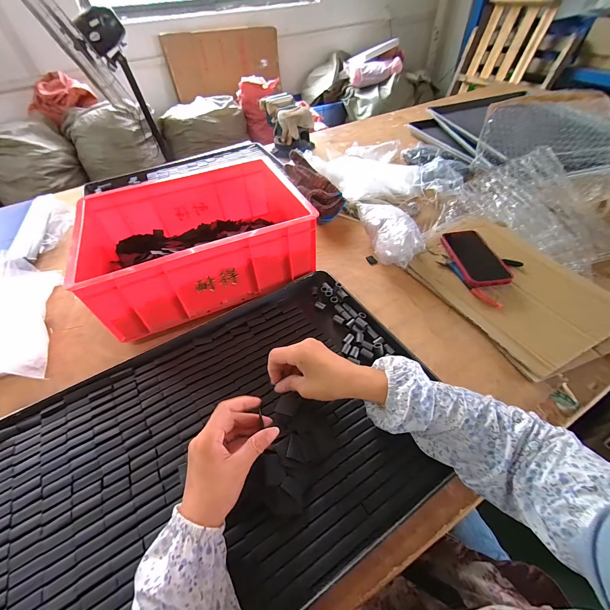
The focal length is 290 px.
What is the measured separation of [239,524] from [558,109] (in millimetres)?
1046

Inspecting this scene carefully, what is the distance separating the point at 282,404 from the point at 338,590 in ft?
0.682

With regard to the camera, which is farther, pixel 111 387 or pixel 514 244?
pixel 514 244

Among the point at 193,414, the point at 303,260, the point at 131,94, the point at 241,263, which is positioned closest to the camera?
the point at 193,414

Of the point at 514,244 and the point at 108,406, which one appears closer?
the point at 108,406

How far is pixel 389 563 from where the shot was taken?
0.331 metres

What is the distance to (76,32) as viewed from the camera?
129.2cm

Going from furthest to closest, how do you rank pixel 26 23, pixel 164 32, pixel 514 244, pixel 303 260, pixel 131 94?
pixel 164 32 > pixel 26 23 > pixel 131 94 > pixel 514 244 > pixel 303 260

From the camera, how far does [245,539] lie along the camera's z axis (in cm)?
32.4

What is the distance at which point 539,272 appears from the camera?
0.576 m

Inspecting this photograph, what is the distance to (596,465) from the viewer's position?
271 millimetres

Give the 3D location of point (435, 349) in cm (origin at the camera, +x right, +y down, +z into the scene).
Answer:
(22.1, 7.6, 49.6)

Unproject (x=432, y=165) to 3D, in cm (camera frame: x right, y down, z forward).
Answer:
(37.9, -41.5, 87.0)

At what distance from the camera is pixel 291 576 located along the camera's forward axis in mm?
309

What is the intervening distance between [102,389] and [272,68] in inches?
107.92

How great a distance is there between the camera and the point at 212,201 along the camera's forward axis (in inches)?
27.43

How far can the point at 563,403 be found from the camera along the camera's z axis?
443mm

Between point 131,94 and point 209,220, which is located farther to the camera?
point 131,94

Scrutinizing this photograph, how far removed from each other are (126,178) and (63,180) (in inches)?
53.01

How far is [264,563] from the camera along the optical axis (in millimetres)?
313

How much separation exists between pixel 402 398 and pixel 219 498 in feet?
0.699

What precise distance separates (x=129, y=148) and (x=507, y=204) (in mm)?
2190

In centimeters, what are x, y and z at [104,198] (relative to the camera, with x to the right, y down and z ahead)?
(-41.6, -22.1, 60.6)
